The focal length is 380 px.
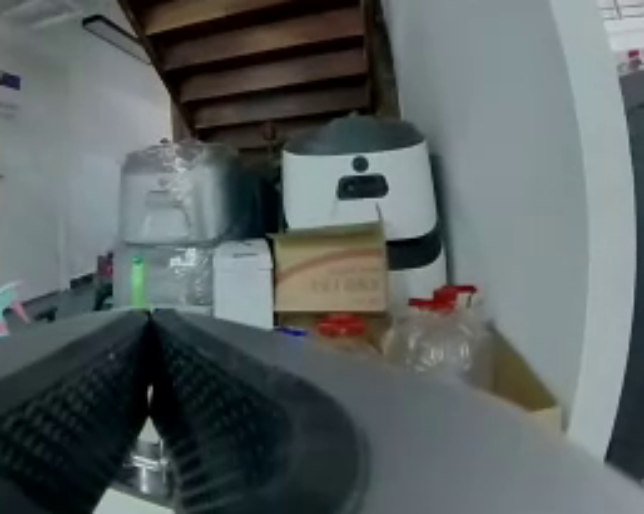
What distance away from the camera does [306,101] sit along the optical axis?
229.3cm

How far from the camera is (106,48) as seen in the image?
116.51 inches

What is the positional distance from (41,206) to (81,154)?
675mm

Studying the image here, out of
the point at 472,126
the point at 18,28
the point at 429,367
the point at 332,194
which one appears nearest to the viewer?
the point at 429,367

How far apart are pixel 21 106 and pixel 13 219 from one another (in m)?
0.883

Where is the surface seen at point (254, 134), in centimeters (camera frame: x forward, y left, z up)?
(241.8, 41.4, 79.2)

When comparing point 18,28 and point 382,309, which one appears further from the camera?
point 18,28

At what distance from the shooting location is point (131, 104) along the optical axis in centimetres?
349.2

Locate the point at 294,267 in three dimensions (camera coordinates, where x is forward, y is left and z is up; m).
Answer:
(1.135, 0.076, -0.029)

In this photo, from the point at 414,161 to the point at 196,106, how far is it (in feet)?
5.304

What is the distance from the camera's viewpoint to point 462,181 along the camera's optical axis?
1326 millimetres

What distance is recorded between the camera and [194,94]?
2110mm

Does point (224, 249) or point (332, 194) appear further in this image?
point (332, 194)

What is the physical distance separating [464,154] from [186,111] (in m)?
1.771

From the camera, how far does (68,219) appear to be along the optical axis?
2727mm

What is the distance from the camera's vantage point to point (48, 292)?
256.6cm

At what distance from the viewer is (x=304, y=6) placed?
5.636ft

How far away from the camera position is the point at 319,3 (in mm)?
1718

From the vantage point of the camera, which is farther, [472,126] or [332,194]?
[332,194]

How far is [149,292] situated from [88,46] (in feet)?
9.207

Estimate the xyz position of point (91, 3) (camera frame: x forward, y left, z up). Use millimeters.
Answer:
(2008, 1603, 1836)

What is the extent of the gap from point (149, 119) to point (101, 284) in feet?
8.209

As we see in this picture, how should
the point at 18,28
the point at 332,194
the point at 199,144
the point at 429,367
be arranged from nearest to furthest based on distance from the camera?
the point at 429,367, the point at 332,194, the point at 199,144, the point at 18,28
